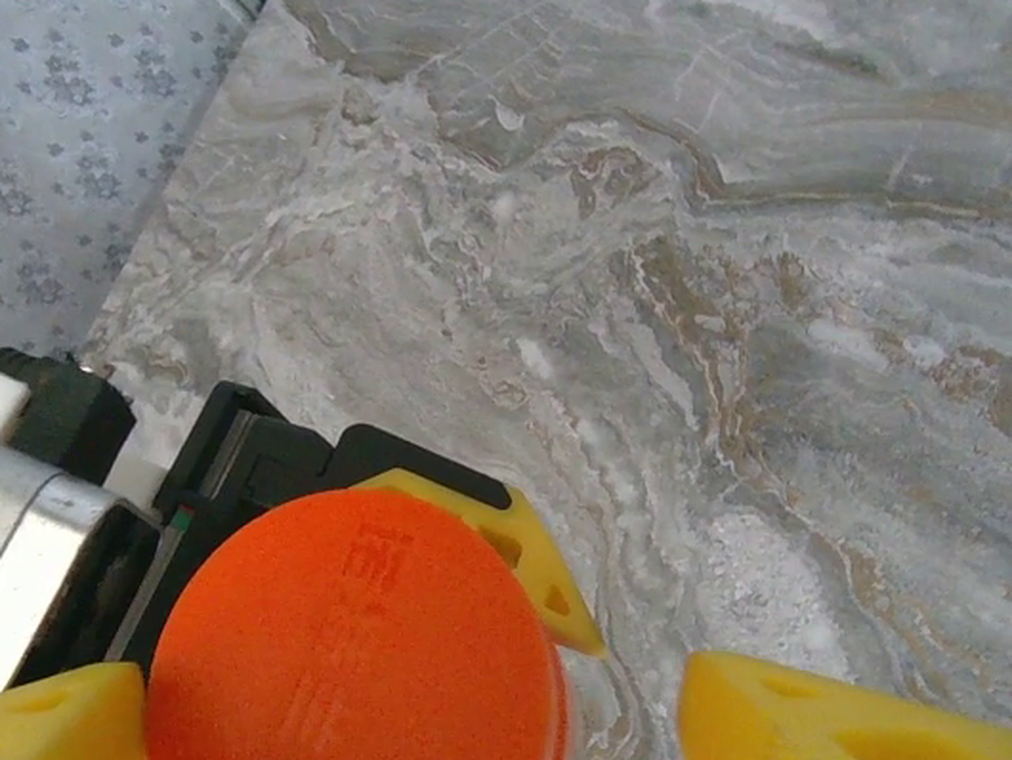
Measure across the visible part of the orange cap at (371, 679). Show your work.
Real size ≈ 4.9 cm
Opposite edges: (151, 679), (562, 679)
Apparent size = 562 - 151 = 411 px
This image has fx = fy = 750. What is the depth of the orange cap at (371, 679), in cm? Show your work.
Distance = focal length * real size / apparent size = 750 * 4.9 / 411 = 8.9 cm
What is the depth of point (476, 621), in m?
0.088
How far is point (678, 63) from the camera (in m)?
0.447
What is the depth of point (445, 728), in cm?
8.3
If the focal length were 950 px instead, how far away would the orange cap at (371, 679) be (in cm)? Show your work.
Distance = focal length * real size / apparent size = 950 * 4.9 / 411 = 11.3 cm
